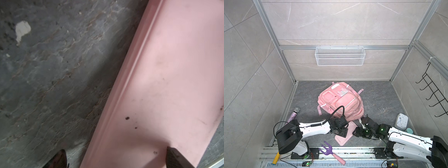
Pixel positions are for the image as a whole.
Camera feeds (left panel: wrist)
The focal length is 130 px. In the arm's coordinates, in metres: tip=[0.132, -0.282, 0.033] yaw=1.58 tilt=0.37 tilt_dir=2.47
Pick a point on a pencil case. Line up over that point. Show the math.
Pencil case: pixel (182, 75)
Spot straight below the gripper: (117, 160)
Offset right in the picture ≈ 0.041 m
Offset up in the picture ≈ 0.059 m
Picture right, in the arm's axes = (cos(yaw), sin(yaw)) = (cos(1.58), sin(1.58)) = (-0.009, 1.000)
Picture up, in the arm's axes = (-sin(yaw), cos(yaw)) = (-1.000, -0.009)
Move = offset right × picture right + offset up × picture up = 0.041 × (-0.009, 1.000) + 0.059 × (-1.000, -0.009) = (-0.059, 0.040) m
Goal = tip + move = (0.132, -0.282) + (-0.059, 0.040) = (0.073, -0.242) m
Distance to move = √((-0.059)² + 0.040²) = 0.071 m
Lined up before the move (within 0.02 m)? 0.071 ≥ 0.02, so no
